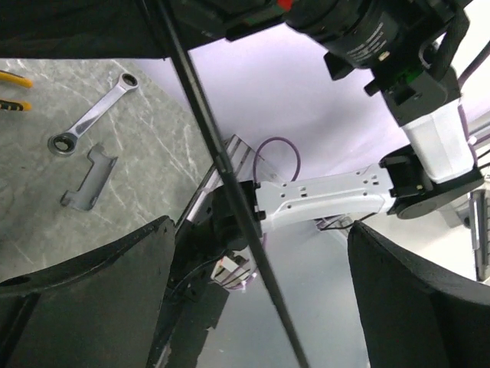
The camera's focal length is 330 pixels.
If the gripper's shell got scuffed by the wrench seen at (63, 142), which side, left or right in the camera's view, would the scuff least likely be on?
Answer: right
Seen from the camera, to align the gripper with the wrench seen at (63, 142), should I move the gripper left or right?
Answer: left
